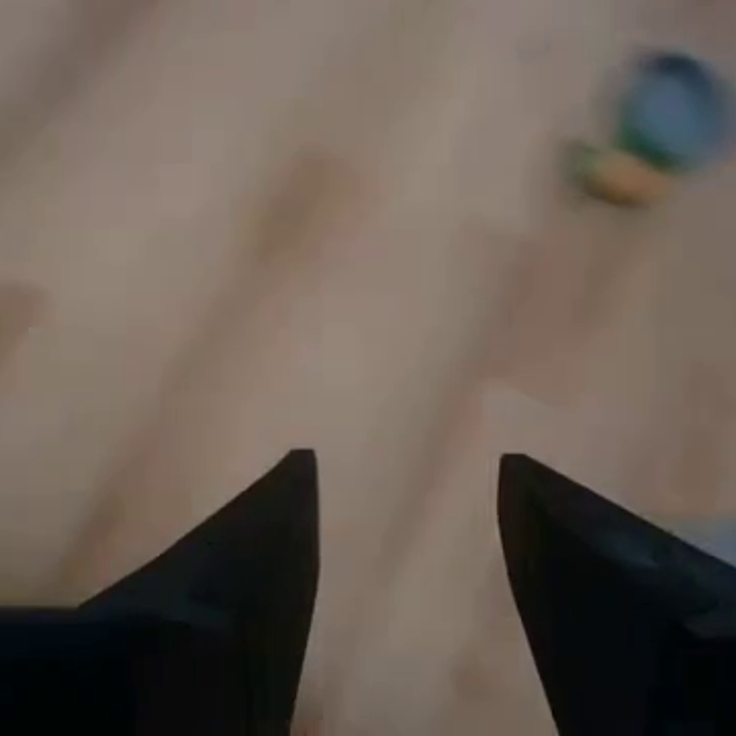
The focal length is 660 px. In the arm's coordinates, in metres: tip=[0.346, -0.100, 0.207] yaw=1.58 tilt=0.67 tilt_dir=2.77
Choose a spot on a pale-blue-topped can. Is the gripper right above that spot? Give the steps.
Pale-blue-topped can: pixel (663, 113)
Going straight down, the gripper lands at: (257, 531)
Error right in the image ≈ 0.193 m
Error up in the image ≈ 0.209 m
Image right, in the arm's axes = (cos(yaw), sin(yaw)) = (cos(1.58), sin(1.58)) = (-0.009, 1.000)
Image up, in the arm's axes = (-sin(yaw), cos(yaw)) = (-1.000, -0.009)
Move = error right × image right + error up × image up = 0.193 × (-0.009, 1.000) + 0.209 × (-1.000, -0.009) = (-0.211, 0.191) m
Goal = tip + move = (0.346, -0.100) + (-0.211, 0.191) = (0.135, 0.091) m
Distance to move = √((-0.211)² + 0.191²) = 0.285 m
Lined up (within 0.02 m)? 0.285 ≥ 0.02, so no
